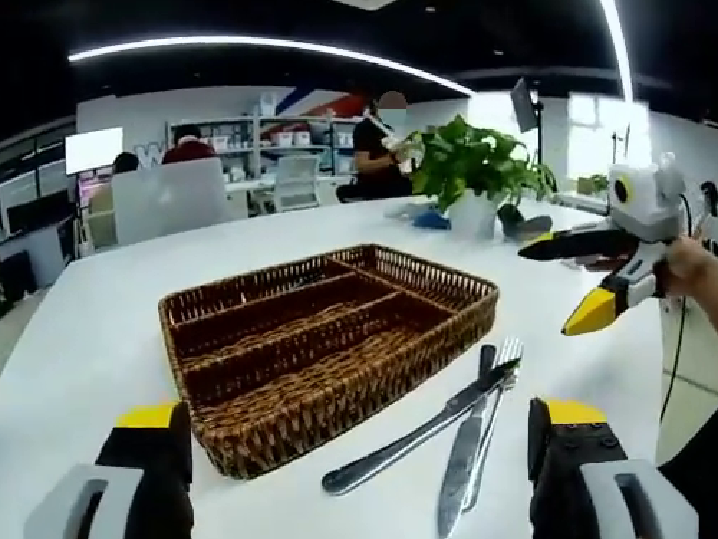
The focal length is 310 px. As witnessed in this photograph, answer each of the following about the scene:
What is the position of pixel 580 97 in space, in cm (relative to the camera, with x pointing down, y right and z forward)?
(-275.6, 354.9, 327.7)

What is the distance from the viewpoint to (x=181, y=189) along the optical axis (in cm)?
91.6

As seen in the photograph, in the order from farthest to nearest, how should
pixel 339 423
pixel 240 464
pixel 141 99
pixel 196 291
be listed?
pixel 141 99 > pixel 196 291 > pixel 339 423 > pixel 240 464

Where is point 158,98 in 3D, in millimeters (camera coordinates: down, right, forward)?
(-2361, -2695, 2984)

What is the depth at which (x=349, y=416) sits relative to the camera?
210 millimetres

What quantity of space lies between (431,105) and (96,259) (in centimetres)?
580.0

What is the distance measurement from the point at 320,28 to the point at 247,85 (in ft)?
5.175

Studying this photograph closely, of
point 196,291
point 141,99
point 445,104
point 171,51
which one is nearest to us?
point 196,291

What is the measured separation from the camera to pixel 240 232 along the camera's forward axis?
84.2cm

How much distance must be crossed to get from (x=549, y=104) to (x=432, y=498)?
5531mm

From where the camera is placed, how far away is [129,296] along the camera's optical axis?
1.410ft

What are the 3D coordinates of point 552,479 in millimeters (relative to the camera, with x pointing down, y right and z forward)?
(57, 54, 56)

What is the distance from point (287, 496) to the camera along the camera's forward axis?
154mm

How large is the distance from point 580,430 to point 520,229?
0.727 m

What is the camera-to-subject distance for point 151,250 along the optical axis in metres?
0.708

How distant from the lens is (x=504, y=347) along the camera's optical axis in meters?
0.309

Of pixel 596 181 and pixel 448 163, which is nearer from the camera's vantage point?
pixel 448 163

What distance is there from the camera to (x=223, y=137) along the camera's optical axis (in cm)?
358.9

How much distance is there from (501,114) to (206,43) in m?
4.464

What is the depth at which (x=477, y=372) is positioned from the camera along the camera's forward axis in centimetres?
27.5

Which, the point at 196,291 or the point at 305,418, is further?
the point at 196,291

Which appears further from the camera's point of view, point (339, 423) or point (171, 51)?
point (171, 51)

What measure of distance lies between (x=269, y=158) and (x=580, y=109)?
4920 mm
